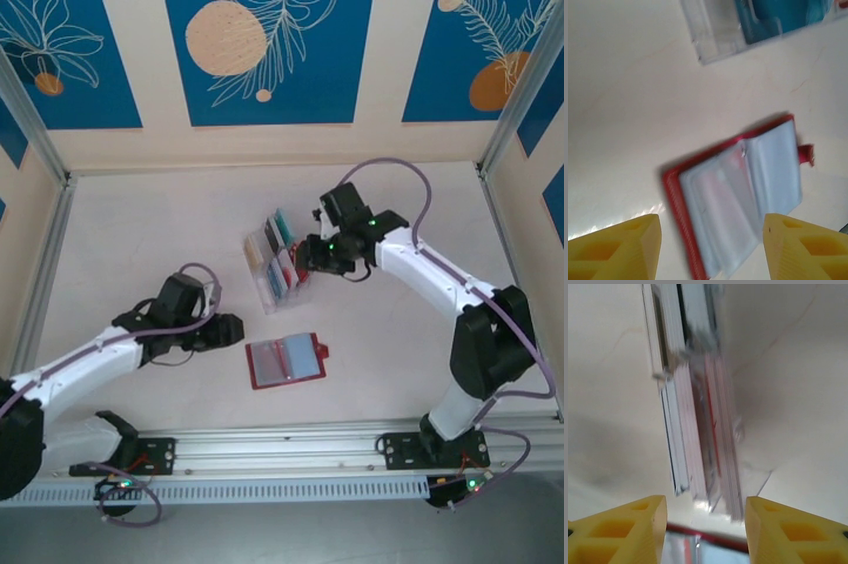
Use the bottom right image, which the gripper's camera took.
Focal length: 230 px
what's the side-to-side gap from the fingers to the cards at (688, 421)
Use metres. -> 0.011 metres to the left
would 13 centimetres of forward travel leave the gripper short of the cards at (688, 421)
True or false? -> false
